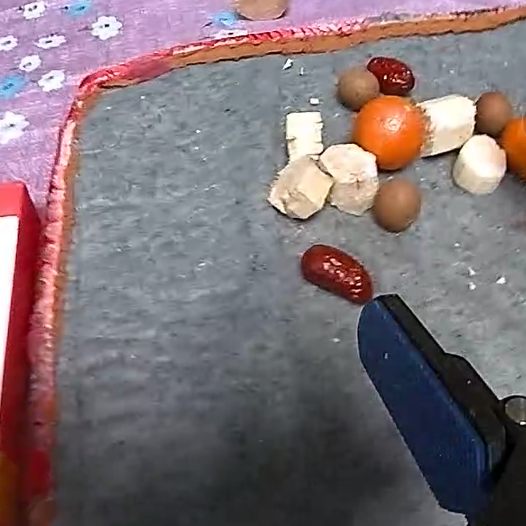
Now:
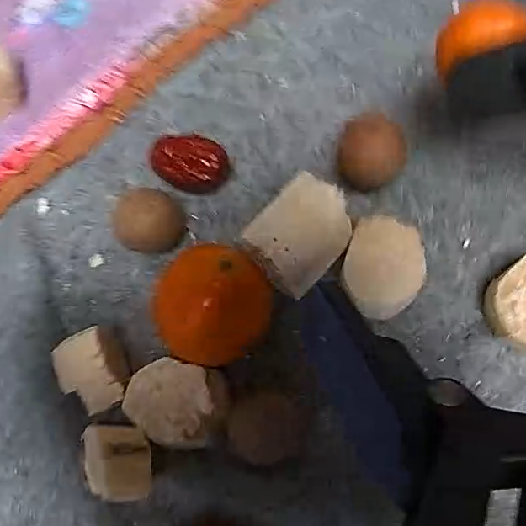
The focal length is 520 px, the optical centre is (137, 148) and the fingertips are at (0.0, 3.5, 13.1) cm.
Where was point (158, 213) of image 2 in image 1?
[368, 83]
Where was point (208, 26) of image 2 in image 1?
[419, 26]
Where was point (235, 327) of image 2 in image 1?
[398, 146]
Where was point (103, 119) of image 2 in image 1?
[340, 40]
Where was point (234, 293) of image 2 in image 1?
[406, 127]
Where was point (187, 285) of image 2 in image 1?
[380, 112]
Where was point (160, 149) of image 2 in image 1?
[374, 61]
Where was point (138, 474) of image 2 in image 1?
[323, 189]
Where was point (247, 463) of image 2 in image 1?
[375, 230]
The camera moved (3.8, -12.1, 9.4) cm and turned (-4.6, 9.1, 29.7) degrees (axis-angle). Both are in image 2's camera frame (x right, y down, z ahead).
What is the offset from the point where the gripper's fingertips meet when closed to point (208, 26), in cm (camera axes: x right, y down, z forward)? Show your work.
In image 1: (419, 26)
Lens distortion: too large to triangulate
Depth: about 21.8 cm
Right of the camera: about 3.0 cm
Down from the camera: about -5.3 cm
From the fingertips = (right, down, depth) - fingertips = (3.0, -5.3, 21.8) - (0.0, 3.5, 13.1) = (3.0, -8.8, 8.7) cm
Between the fingers? no
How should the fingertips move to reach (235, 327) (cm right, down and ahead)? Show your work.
In image 1: (398, 146)
Lens distortion: too large to triangulate
Depth: about 13.2 cm
Right of the camera: about 2.6 cm
Down from the camera: about 4.8 cm
From the fingertips = (right, down, depth) - fingertips = (2.6, 4.8, 13.2) - (0.0, 3.5, 13.1) = (2.6, 1.3, 0.1) cm
Between the fingers? maybe
